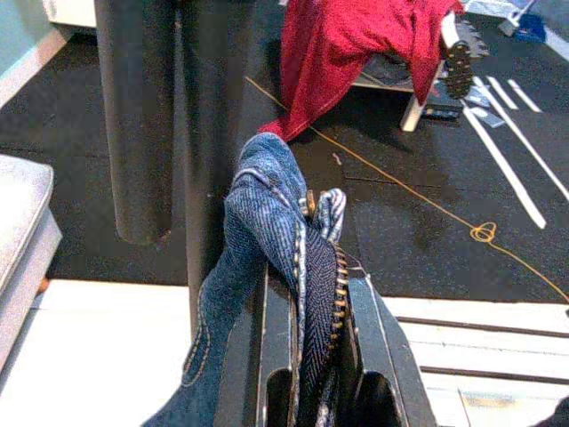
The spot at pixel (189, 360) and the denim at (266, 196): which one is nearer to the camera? the denim at (266, 196)
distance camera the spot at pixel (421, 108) 145.0 centimetres
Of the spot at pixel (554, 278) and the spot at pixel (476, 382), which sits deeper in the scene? the spot at pixel (554, 278)
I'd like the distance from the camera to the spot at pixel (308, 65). 117.9 centimetres
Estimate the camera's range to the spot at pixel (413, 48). 111.2 centimetres
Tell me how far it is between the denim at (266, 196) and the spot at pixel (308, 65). 118.5 centimetres
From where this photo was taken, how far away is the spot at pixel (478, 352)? 89.2 centimetres
